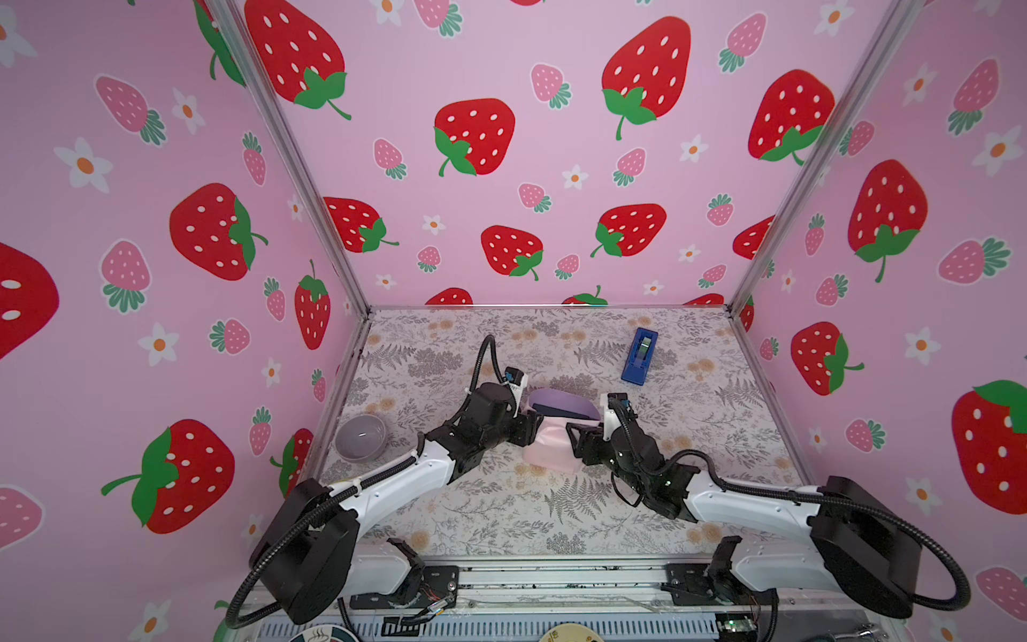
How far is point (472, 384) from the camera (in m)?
0.66
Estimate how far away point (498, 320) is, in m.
1.21
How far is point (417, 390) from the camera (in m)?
1.05
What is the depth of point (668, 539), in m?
0.81
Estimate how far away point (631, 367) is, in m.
1.03
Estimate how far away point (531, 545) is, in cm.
80.8
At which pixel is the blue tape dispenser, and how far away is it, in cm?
(639, 357), 104.5 cm
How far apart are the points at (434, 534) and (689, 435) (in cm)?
63.5
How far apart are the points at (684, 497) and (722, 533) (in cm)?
32.3
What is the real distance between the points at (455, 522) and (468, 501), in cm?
5.1
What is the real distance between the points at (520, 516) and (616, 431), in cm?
32.9
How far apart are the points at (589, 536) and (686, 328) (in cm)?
68.7
